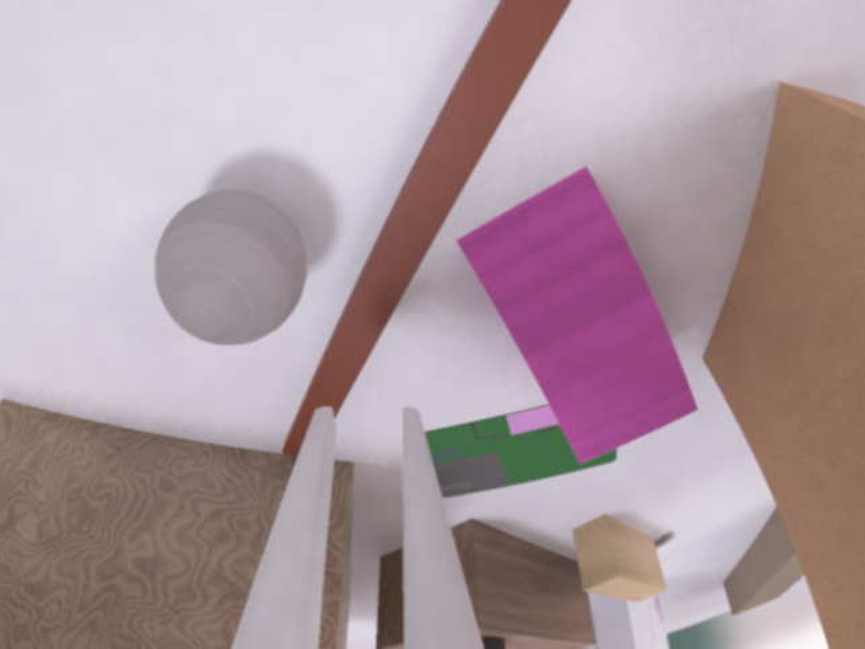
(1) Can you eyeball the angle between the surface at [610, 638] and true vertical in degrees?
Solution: 0
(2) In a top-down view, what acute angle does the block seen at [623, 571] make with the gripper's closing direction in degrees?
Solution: 41
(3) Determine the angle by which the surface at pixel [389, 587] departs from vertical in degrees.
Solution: 0
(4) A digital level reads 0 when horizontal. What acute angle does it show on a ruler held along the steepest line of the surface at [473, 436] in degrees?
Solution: 0
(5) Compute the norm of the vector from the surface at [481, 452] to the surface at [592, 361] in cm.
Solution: 7.9
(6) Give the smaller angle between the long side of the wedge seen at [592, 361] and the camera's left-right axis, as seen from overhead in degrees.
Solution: 56
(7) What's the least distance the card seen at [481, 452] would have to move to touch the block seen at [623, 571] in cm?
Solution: 5.7
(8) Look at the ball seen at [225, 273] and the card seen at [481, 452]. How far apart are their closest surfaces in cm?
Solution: 8.4
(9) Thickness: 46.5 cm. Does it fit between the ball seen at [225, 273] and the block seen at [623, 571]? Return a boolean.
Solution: False
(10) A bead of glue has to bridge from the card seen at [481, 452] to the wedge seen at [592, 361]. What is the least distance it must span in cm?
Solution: 0.8
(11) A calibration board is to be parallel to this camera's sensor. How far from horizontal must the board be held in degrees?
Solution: 39
